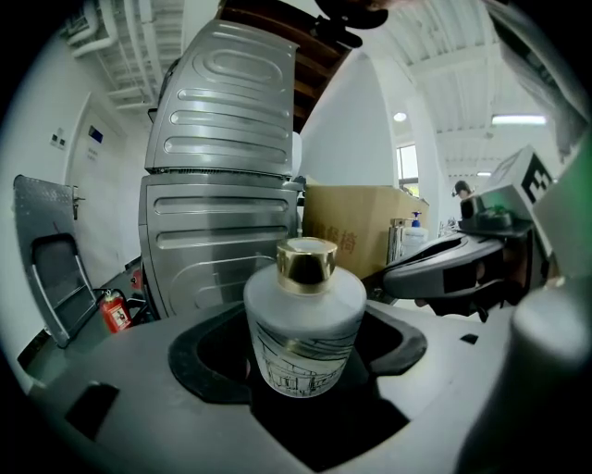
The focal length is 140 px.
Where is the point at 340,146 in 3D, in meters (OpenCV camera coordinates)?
(0.401, -0.840, 1.165)

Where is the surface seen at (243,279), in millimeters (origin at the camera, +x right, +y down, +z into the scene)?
(-178, 143, 424)

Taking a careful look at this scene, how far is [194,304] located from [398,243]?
0.64 m

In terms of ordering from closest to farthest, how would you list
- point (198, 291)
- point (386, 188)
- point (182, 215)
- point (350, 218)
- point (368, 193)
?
point (182, 215) < point (198, 291) < point (386, 188) < point (368, 193) < point (350, 218)

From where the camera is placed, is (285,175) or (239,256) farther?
(285,175)

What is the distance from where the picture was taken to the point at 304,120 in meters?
1.38

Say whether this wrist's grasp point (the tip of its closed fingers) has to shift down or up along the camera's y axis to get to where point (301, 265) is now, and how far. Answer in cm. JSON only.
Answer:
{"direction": "up", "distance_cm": 3.8}

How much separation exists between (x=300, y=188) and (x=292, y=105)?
0.35m

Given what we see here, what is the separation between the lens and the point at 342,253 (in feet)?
1.89

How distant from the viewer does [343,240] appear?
0.56 metres

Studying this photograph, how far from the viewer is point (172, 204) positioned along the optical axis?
0.29 m

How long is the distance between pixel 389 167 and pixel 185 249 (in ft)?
4.02

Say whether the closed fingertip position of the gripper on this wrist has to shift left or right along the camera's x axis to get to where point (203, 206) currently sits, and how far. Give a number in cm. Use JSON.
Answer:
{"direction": "left", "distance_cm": 26.8}

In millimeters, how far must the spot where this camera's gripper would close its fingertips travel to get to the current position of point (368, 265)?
457

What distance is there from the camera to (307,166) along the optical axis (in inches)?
62.41

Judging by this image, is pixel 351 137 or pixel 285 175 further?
pixel 351 137

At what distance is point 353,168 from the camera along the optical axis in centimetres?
109.1

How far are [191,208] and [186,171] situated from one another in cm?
10.4

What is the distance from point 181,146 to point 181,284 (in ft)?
1.27

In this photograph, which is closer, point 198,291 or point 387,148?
point 198,291

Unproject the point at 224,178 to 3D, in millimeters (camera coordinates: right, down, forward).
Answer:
(-213, -163, 356)

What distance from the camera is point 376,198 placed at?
1.455 ft

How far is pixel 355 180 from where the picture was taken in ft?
3.58

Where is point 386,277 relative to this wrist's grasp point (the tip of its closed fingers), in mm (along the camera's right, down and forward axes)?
(64, -19, -9)

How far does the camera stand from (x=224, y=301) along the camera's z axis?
39.3 cm

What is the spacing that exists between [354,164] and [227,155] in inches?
42.20

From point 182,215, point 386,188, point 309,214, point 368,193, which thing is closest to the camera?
point 182,215
